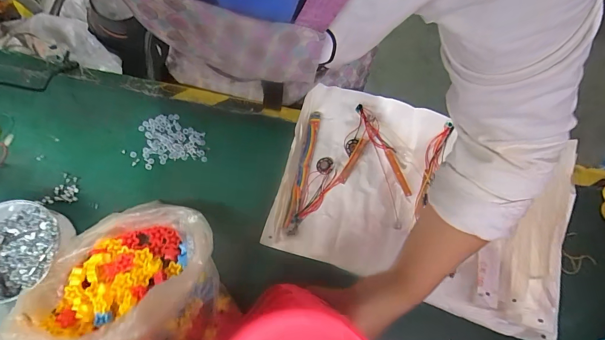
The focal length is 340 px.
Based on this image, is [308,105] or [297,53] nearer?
[297,53]

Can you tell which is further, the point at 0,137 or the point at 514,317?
the point at 0,137

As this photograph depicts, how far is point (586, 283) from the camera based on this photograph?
1.826ft

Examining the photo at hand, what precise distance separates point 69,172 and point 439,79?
3.029ft

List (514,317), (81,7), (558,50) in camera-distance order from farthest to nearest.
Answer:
(81,7)
(514,317)
(558,50)

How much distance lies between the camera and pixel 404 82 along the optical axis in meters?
1.049

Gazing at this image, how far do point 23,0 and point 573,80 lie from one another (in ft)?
4.095

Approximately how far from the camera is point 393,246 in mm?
513

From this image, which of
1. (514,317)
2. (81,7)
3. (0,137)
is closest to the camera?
(514,317)

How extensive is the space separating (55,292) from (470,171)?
1.843ft

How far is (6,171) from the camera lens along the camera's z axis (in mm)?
578

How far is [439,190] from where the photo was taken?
0.365 m

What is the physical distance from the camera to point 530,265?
0.471 metres

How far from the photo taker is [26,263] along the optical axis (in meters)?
0.532

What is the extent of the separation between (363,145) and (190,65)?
319 millimetres

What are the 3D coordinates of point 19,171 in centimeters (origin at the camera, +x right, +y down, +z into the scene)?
(-47.6, 0.2, 57.6)

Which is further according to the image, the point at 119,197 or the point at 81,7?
the point at 81,7

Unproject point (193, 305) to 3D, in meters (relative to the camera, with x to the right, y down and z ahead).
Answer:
(-0.158, 0.197, 0.496)

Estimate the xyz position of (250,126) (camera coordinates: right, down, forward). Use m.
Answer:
(-0.091, -0.077, 0.604)

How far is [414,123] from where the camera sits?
22.60 inches

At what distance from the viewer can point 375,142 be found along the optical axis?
557 millimetres

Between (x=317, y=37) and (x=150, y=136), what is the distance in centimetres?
42.6

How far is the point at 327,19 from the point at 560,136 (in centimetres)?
22.9
